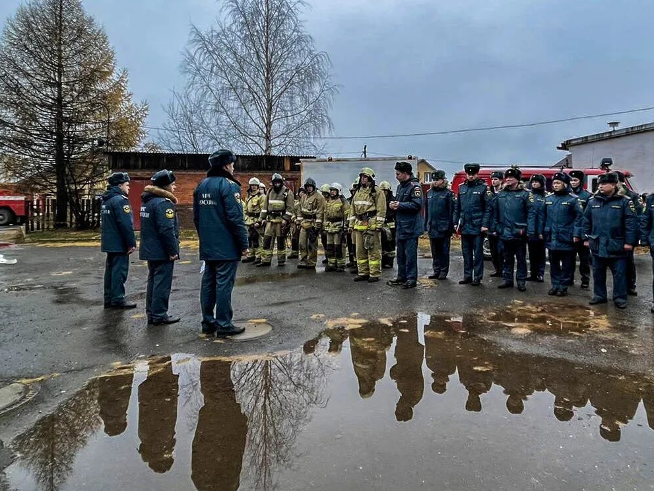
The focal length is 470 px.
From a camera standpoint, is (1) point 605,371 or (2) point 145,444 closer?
(2) point 145,444

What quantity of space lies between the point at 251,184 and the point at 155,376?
726cm

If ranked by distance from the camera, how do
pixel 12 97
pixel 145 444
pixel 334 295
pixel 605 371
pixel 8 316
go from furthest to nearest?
pixel 12 97 → pixel 334 295 → pixel 8 316 → pixel 605 371 → pixel 145 444

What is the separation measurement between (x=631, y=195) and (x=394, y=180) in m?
9.12

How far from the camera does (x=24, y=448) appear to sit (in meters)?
2.79

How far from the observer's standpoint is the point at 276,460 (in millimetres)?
2757

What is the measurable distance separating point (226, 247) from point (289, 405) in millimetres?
2160

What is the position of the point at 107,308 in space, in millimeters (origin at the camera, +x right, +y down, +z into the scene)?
(-3104, 898, 6389)

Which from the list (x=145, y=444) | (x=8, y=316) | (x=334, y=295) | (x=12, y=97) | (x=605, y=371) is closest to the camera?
(x=145, y=444)

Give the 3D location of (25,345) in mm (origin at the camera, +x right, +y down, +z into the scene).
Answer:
(-3245, 1073, 4798)

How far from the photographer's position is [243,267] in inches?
407

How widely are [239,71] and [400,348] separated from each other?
82.2 ft

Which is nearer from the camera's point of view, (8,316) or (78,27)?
(8,316)

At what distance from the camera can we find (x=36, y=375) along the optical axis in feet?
13.0

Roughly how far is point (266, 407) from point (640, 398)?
2.84 meters

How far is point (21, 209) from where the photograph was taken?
26700 millimetres

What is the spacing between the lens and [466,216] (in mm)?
8377

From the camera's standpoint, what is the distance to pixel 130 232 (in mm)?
6259

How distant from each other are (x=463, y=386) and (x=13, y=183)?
82.1 ft

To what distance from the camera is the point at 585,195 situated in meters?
8.30

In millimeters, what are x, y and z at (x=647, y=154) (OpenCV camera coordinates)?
(12346, -3526, 18880)

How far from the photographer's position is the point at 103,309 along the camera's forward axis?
637 centimetres

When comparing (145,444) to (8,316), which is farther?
(8,316)
